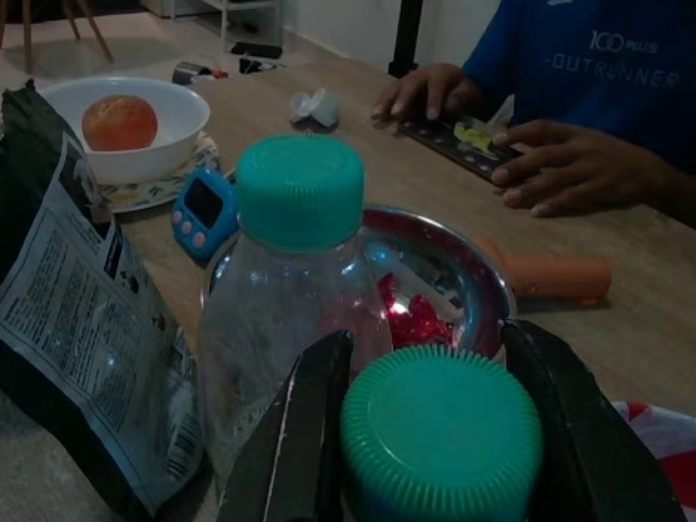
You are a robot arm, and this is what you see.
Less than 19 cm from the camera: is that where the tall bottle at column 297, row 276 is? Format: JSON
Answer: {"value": true}
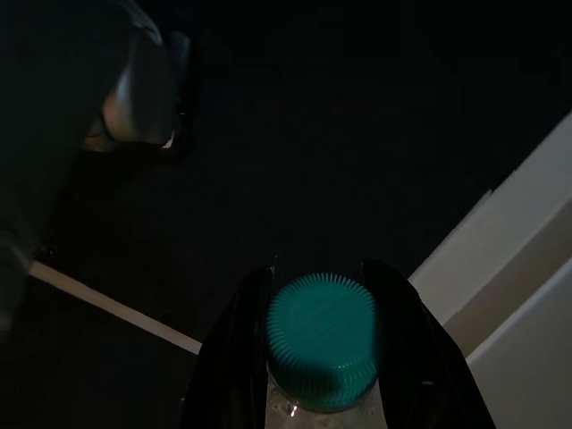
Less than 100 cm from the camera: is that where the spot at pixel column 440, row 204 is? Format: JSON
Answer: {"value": true}
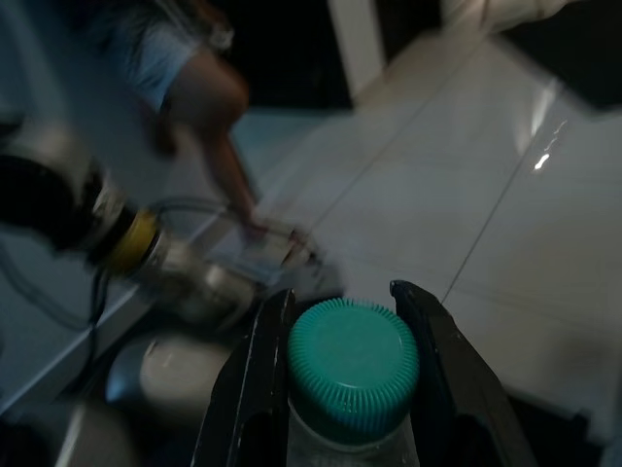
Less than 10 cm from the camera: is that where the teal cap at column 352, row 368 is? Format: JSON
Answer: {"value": true}
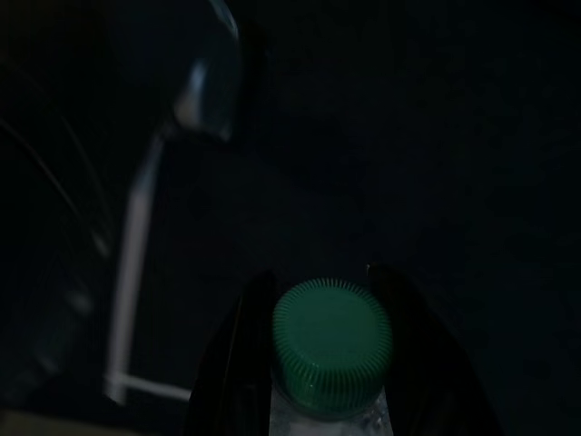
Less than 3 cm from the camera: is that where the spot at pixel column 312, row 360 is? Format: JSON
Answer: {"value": false}
